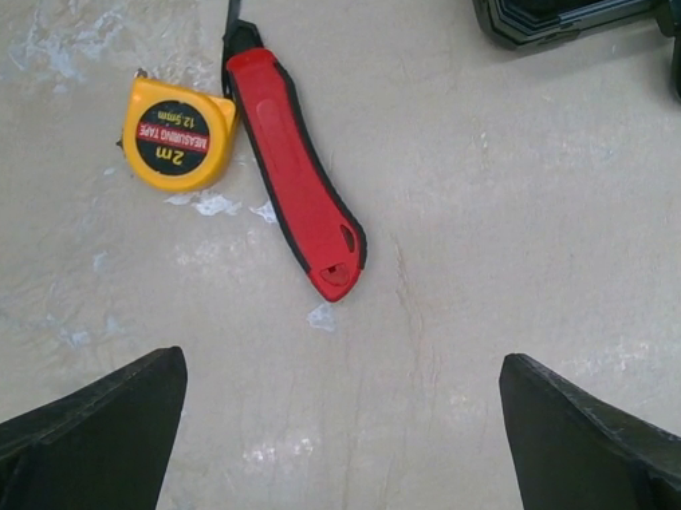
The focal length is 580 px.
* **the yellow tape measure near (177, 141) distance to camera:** 0.315 metres.
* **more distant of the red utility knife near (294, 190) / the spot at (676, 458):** The red utility knife near (294, 190).
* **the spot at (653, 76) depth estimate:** 0.320 metres.
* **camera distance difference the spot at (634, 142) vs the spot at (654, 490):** 0.255 metres.
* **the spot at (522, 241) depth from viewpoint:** 0.331 metres.
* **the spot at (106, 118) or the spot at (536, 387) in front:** The spot at (536, 387).
